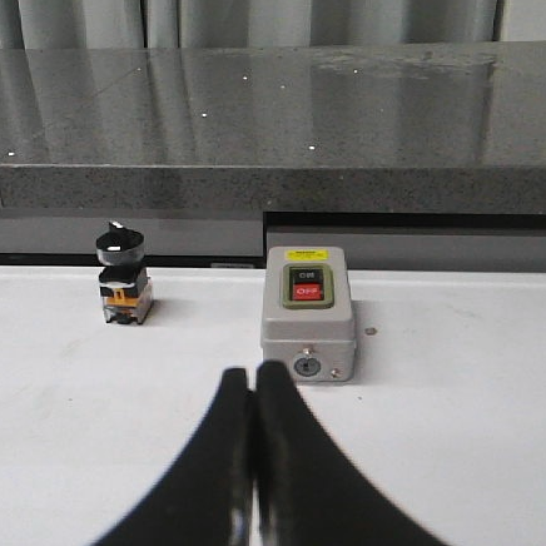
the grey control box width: 2.2 inches
